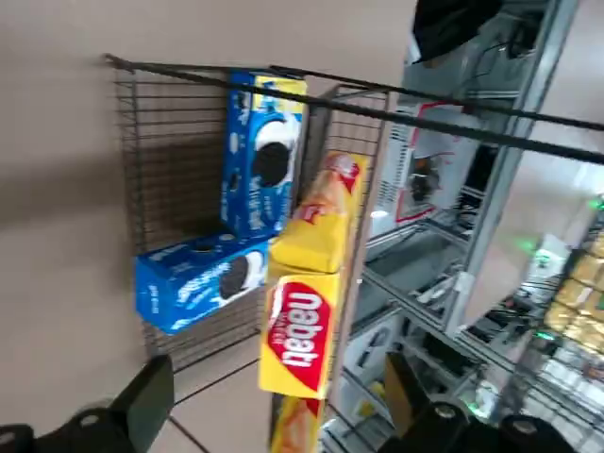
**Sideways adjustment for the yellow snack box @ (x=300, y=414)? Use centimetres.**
The lateral move that lines the hand up with the yellow snack box @ (x=300, y=414) is 0.5 cm right.

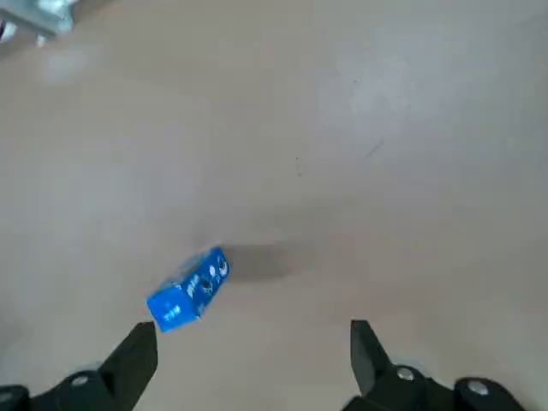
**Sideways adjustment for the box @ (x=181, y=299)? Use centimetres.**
The lateral move that lines the hand up with the box @ (x=181, y=299) is 11.4 cm left.

